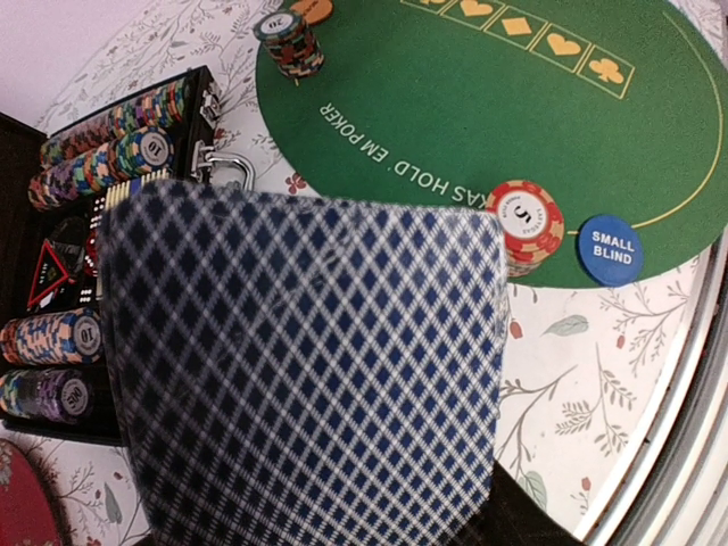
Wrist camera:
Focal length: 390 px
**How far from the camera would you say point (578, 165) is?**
23 centimeters

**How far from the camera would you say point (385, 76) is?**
28 centimeters

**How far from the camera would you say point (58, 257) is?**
26 centimeters

